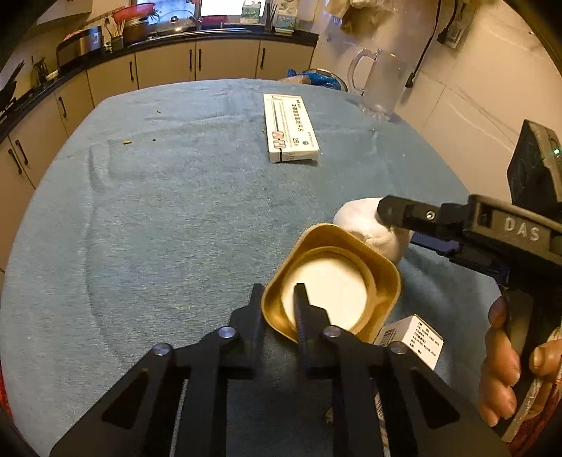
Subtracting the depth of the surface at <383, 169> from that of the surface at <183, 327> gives -13.8 cm.
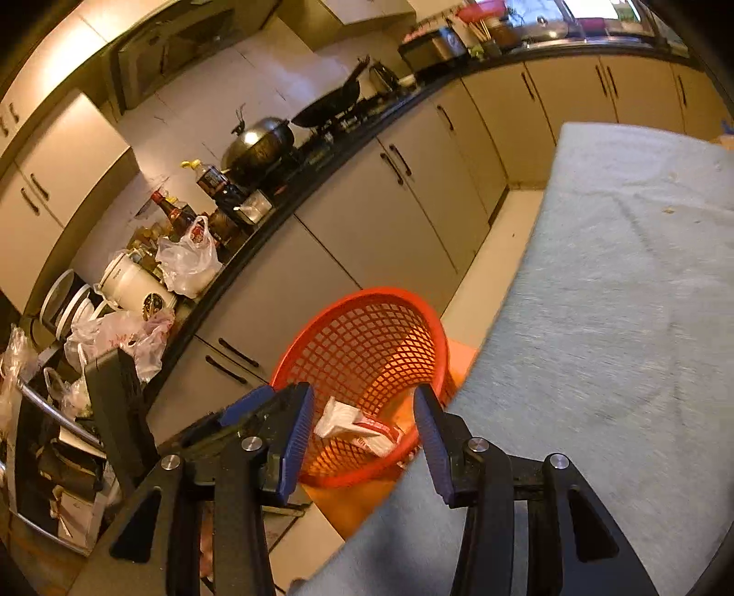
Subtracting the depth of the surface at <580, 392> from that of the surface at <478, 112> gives 93.2 cm.
